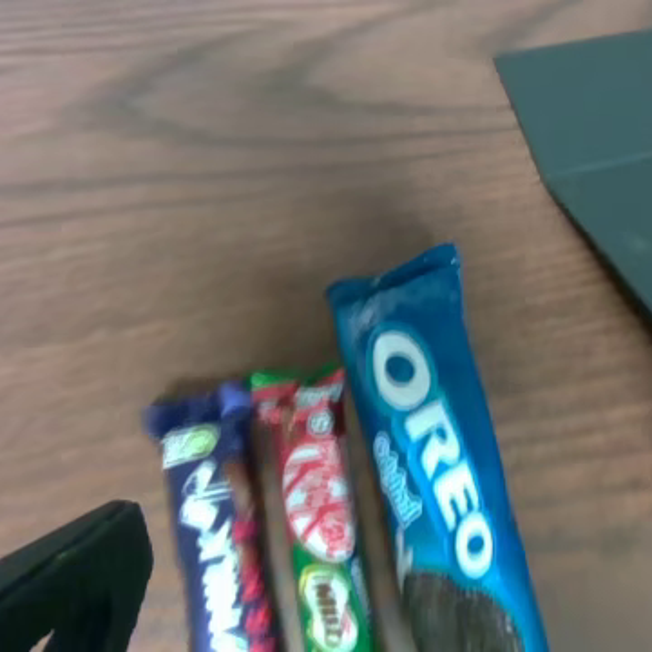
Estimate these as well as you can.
The approach-axis offset between the TCP and the blue oreo packet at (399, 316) is 12.9 centimetres.
Counting only the direction the gripper points, the blue chocolate bar at (198, 426) is ahead of the jaw tips by 10.6 centimetres.
The distance from the fingertips to the KitKat bar at (297, 401) is 13.6 centimetres.
The blue chocolate bar at (198, 426) is positioned to the gripper's left.
